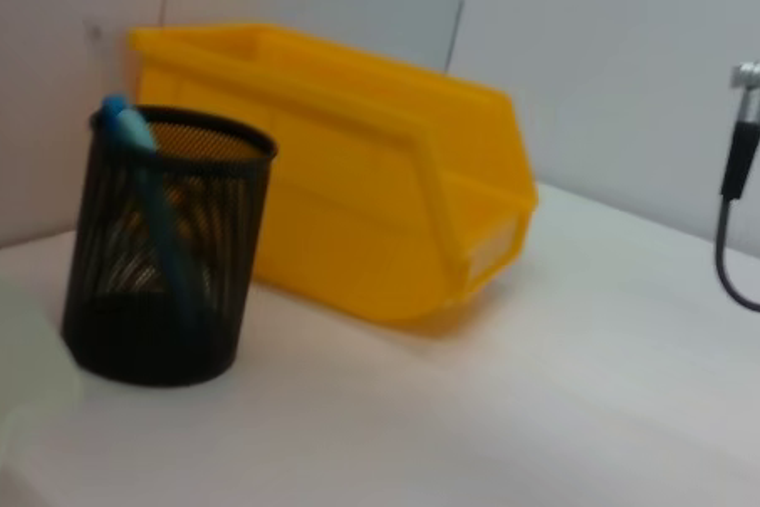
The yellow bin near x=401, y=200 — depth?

52.0 cm

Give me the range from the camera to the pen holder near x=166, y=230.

42.4 cm

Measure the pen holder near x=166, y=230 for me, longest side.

12.7 cm

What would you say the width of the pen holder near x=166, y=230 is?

7.4 cm

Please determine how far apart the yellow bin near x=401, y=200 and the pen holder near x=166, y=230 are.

13.7 cm

